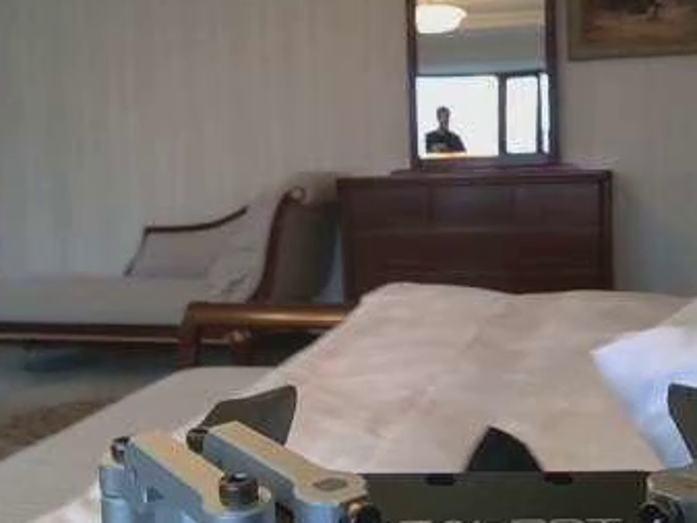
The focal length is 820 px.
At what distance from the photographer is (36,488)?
1318 mm

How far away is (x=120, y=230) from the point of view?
4345 mm

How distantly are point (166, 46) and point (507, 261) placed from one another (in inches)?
81.89

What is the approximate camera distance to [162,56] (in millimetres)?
4166

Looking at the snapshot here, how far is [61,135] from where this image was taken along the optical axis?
438.4 centimetres

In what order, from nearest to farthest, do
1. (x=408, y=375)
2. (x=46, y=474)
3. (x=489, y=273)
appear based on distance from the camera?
1. (x=408, y=375)
2. (x=46, y=474)
3. (x=489, y=273)

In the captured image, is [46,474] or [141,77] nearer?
[46,474]

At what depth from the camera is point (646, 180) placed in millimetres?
3552

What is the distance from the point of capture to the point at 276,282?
3396 millimetres

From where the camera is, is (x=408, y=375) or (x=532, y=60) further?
(x=532, y=60)

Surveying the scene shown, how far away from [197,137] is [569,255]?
1.984 metres

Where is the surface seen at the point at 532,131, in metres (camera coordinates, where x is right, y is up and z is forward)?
(0.844, 0.600, 3.652)

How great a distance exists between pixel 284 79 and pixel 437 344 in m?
2.917

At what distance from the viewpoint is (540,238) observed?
3.257 m

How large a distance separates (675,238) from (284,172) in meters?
1.883

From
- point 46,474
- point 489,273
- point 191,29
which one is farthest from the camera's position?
point 191,29

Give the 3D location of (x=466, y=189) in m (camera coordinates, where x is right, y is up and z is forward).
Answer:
(0.487, 0.301, 3.326)

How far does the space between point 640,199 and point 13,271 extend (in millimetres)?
3265

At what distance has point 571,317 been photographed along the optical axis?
1.469 metres

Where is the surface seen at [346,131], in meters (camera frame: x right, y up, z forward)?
(-0.007, 0.632, 3.932)

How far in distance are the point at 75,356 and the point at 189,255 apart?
754 mm

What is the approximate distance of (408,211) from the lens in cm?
341.3

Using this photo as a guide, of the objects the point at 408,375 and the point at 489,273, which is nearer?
the point at 408,375
